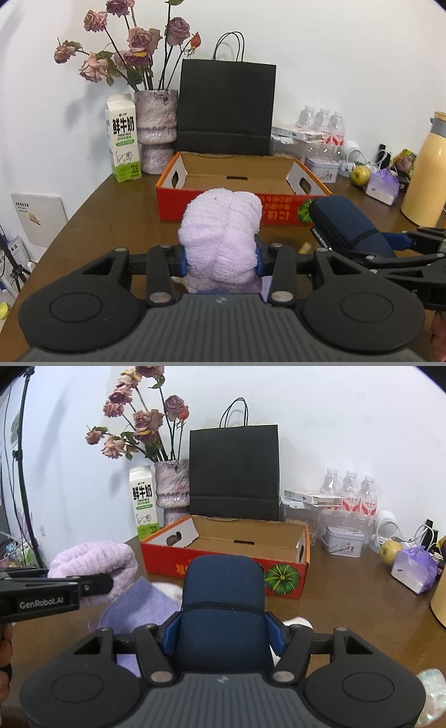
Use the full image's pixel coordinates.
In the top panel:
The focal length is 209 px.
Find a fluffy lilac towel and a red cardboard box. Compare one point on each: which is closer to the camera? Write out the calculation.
Fluffy lilac towel: pixel (220, 236), depth: about 11.5 cm
Red cardboard box: pixel (171, 205), depth: about 35.7 cm
Comparison: 11.5 < 35.7
Closer to the camera: fluffy lilac towel
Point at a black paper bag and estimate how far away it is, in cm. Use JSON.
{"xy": [226, 109], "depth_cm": 51.9}
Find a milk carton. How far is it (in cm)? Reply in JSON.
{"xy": [124, 139], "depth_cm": 48.5}
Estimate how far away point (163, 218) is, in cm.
37.2
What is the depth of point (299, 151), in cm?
57.8
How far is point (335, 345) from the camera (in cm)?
3.5
